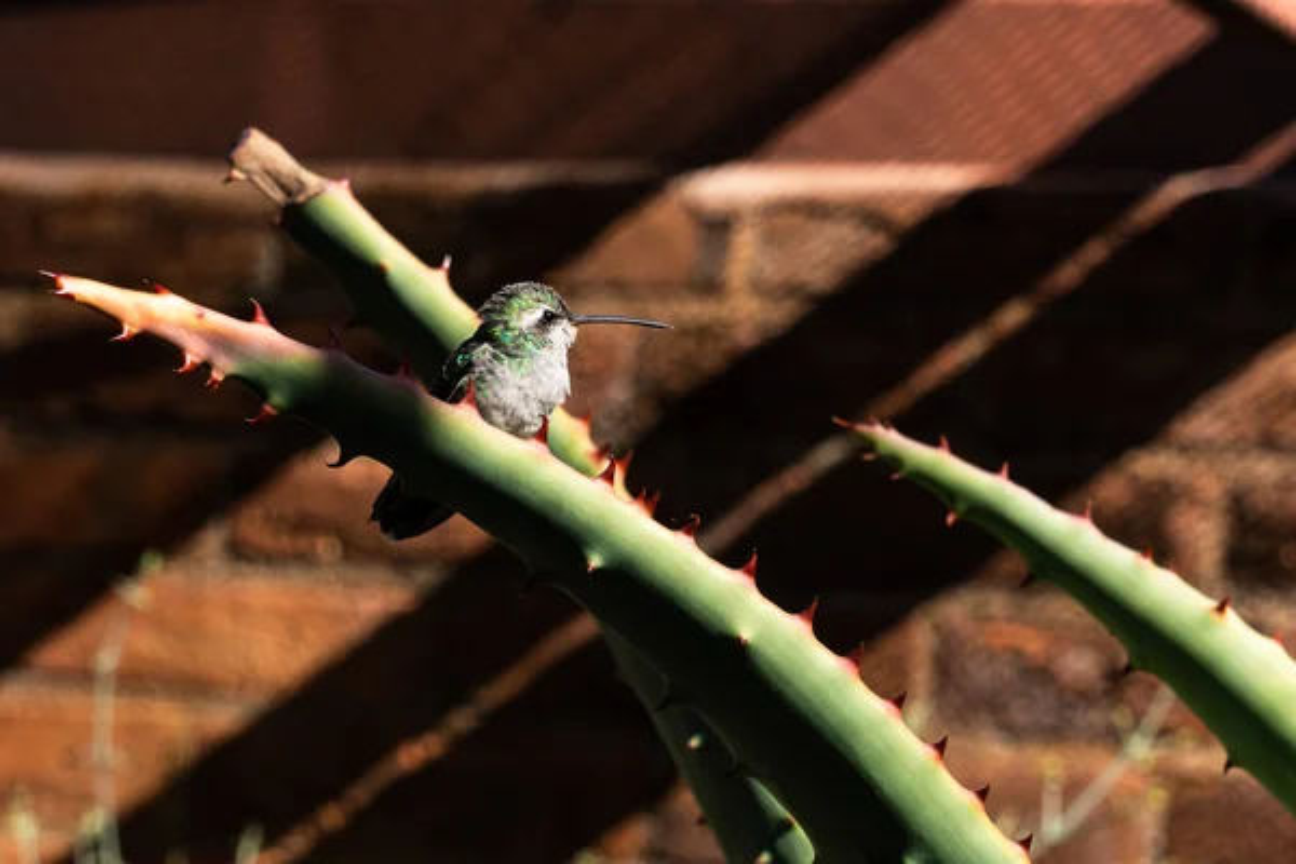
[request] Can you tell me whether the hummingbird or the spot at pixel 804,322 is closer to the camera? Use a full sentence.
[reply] Looking at the hummingbird and the spot at pixel 804,322, the camera sits closer to the hummingbird.
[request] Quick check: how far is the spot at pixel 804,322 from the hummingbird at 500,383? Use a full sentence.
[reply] The vector from the spot at pixel 804,322 to the hummingbird at 500,383 has a length of 21.7 cm.
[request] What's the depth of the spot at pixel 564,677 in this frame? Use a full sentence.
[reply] Looking through the camera, the spot at pixel 564,677 is about 72.4 cm away.
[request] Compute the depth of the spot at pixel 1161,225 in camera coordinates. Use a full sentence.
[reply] The distance from the camera to the spot at pixel 1161,225 is 67.7 cm.
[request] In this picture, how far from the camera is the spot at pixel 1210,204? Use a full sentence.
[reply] From the viewpoint of this photo, the spot at pixel 1210,204 is 67.3 cm away.
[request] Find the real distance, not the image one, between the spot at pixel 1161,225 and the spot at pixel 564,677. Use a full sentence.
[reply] The 3D distance between the spot at pixel 1161,225 and the spot at pixel 564,677 comes to 24.3 cm.
